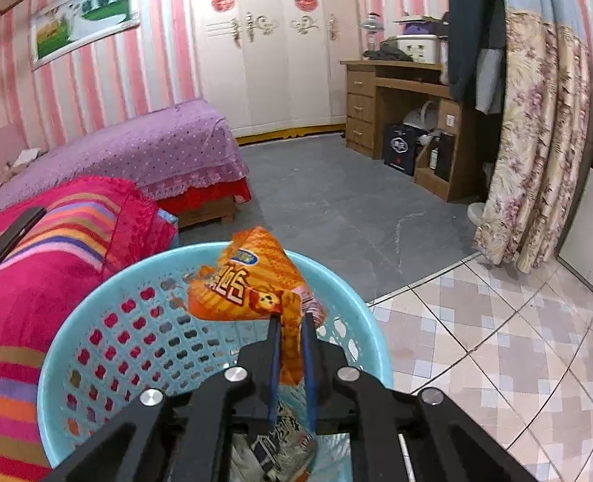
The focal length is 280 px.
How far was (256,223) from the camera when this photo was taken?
49.83 inches

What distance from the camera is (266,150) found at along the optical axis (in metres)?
2.239

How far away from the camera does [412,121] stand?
1.647m

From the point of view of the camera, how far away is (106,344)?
197 millimetres

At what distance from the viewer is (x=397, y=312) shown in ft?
2.605

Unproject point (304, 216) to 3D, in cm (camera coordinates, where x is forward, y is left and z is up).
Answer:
(129.4, -3.7, 11.3)

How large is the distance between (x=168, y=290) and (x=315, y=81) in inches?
102.81

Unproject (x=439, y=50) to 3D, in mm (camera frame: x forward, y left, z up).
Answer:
(1303, -943, 1251)

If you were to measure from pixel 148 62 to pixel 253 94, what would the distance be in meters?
1.259

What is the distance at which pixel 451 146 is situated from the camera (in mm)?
1232

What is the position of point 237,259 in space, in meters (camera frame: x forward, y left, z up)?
(0.147, 0.032, -0.010)

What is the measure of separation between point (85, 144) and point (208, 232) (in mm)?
1077

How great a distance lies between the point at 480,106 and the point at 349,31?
1980 mm

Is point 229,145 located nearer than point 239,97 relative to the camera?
Yes

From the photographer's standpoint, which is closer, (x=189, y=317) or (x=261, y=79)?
(x=189, y=317)

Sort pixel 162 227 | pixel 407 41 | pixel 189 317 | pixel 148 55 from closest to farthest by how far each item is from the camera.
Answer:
pixel 189 317 → pixel 162 227 → pixel 407 41 → pixel 148 55

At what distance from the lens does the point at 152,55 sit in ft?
6.808

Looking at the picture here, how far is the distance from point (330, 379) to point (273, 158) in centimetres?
208.4

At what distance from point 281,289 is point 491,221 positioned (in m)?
0.985

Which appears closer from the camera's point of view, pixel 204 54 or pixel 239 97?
pixel 204 54

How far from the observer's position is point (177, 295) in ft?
0.836

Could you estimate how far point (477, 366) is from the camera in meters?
0.597

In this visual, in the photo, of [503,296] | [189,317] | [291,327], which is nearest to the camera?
[291,327]
